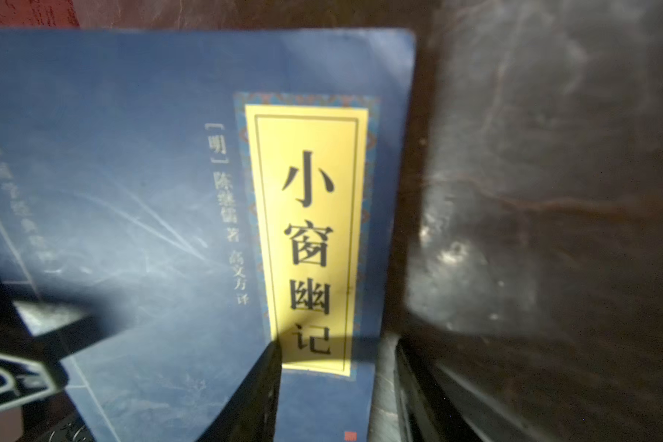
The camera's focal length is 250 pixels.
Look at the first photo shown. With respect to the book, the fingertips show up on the right side of the frame.
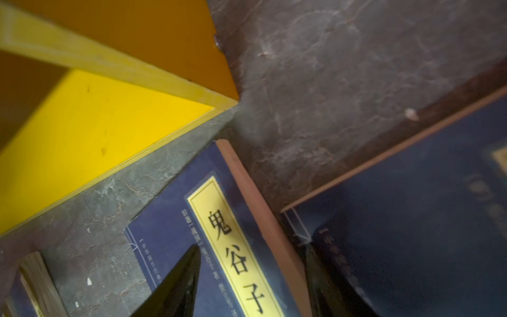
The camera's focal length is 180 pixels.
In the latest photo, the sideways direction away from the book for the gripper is left.
